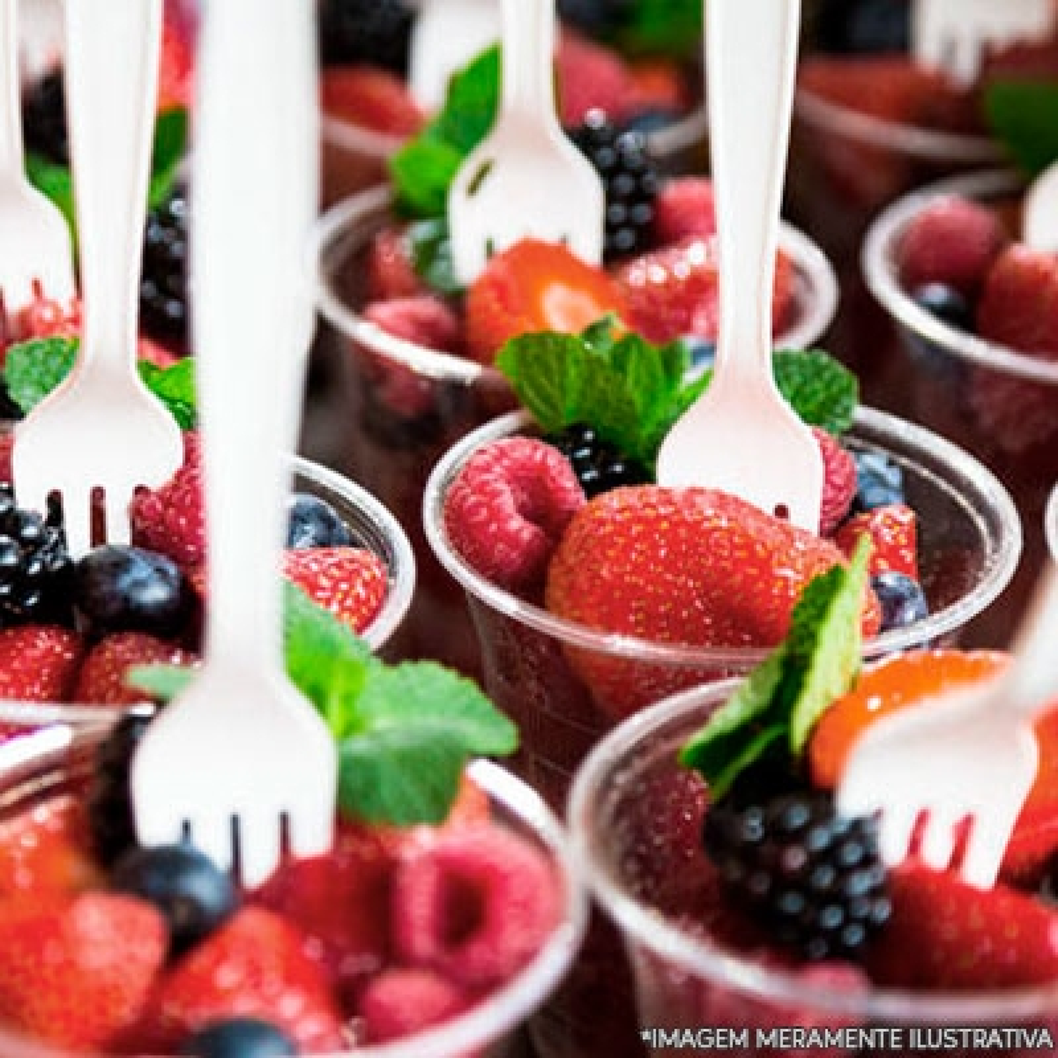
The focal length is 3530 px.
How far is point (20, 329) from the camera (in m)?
0.57
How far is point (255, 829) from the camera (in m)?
0.45
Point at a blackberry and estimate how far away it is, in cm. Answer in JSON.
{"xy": [802, 872], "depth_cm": 44.7}
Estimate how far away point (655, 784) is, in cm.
47.0
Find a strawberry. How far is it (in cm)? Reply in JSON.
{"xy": [680, 581], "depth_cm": 50.3}
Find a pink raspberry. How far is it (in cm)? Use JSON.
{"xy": [474, 905], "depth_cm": 43.6}
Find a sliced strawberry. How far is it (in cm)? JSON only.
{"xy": [534, 296], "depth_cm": 58.2}
